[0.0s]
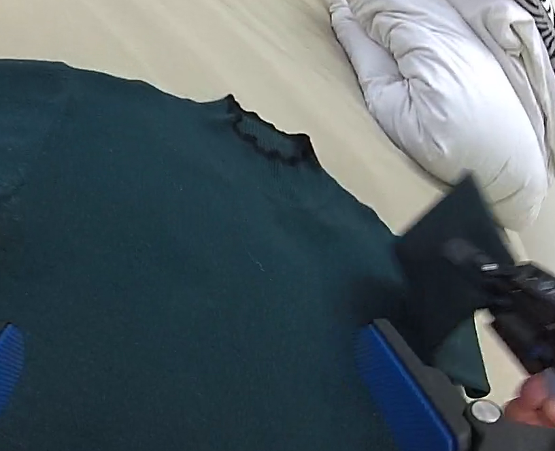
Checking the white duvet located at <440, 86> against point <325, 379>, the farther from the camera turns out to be the white duvet located at <440, 86>.
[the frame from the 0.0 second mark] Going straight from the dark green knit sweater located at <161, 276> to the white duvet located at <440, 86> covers 579 millimetres.
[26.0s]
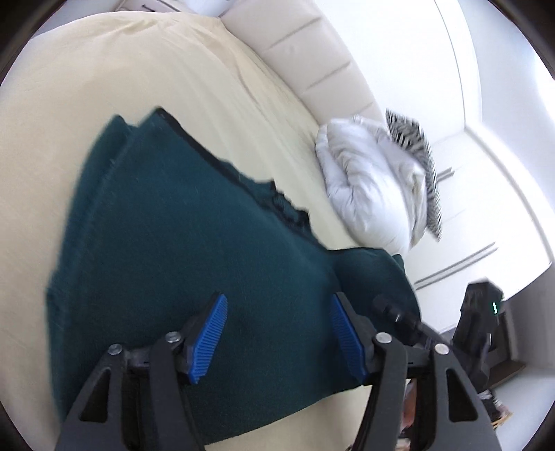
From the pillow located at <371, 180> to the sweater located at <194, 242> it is 632 millimetres.
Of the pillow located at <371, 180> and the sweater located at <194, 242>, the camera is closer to the sweater.
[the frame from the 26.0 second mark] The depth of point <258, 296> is 179 millimetres.
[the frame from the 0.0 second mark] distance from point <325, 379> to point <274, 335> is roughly 51 millimetres
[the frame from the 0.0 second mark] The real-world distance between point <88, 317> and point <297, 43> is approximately 634 millimetres.
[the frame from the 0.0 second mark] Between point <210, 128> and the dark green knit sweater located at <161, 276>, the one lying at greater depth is point <210, 128>.
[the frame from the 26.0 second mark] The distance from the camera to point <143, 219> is 119 millimetres.
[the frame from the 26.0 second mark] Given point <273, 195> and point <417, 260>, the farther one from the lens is point <417, 260>.
